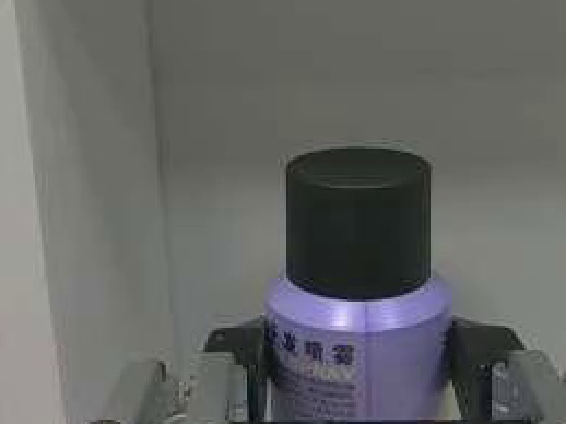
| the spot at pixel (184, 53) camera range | 9.8 in. |
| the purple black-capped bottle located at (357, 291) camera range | 8.2 in. |
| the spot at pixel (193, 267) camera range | 10.6 in. |
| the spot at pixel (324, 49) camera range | 9.6 in. |
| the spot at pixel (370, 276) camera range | 8.1 in. |
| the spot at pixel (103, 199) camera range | 8.3 in. |
